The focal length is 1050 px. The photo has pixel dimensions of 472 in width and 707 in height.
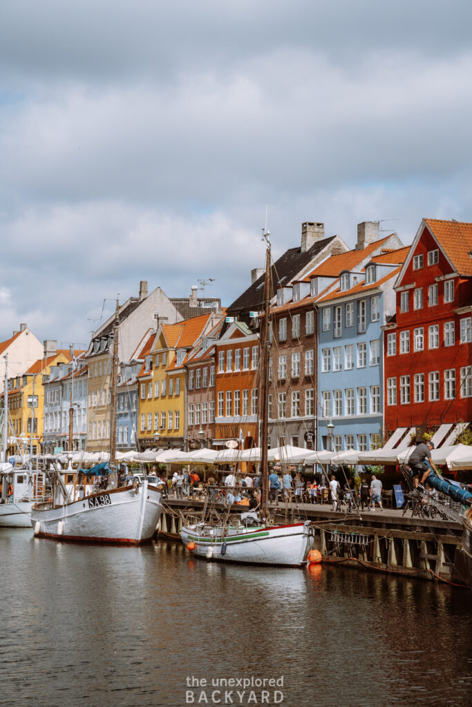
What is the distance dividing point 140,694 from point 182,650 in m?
3.93

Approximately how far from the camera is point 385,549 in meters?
36.8

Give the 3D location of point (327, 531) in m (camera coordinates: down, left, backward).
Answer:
(6.85, -3.54, -40.44)

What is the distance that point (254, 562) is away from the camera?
39.0m

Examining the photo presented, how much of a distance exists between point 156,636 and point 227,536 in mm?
15428

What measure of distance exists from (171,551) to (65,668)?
25588mm

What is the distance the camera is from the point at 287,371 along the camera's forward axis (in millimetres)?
74688

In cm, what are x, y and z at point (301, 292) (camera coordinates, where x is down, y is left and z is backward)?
(-436, -468, -7488)

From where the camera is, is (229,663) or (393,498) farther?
(393,498)

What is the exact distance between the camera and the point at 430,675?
20719 millimetres

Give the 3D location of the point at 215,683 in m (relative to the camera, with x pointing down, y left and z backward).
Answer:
(6.39, 0.40, -20.34)

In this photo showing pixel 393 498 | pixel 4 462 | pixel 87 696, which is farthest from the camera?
pixel 4 462

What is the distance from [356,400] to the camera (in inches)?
2606

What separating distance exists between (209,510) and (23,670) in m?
29.7

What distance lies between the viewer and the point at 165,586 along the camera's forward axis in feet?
112

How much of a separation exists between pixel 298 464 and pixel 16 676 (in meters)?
34.4

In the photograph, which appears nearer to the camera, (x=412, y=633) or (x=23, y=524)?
(x=412, y=633)

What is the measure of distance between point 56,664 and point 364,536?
59.5ft

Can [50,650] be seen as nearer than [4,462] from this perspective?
Yes

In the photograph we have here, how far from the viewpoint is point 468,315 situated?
5569 cm

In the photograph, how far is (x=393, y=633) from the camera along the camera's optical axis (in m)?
24.7

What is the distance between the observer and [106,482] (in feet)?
180

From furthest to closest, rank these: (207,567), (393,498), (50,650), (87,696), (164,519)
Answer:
(164,519), (393,498), (207,567), (50,650), (87,696)
